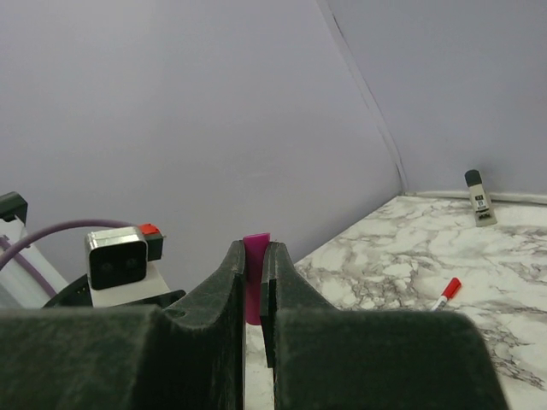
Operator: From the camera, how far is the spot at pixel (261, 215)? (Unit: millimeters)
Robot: About 815 mm from the camera.
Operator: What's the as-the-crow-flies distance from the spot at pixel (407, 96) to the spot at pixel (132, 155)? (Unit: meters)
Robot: I'd say 0.628 m.
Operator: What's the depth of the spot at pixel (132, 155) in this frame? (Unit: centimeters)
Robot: Maybe 69.8 cm.
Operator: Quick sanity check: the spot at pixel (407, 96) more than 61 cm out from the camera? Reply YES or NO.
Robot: YES
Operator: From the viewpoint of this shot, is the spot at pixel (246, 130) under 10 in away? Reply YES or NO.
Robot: NO
